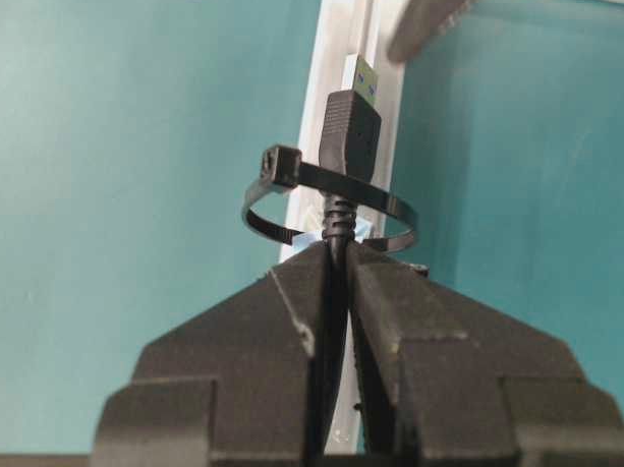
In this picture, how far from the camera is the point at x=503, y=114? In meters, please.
~0.238 m
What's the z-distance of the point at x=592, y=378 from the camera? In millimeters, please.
~216 mm
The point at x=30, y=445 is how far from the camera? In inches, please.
~7.8 in
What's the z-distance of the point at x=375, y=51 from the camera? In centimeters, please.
~21.8 cm
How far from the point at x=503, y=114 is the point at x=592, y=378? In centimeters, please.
~9.6 cm
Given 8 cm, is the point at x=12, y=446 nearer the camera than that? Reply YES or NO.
NO
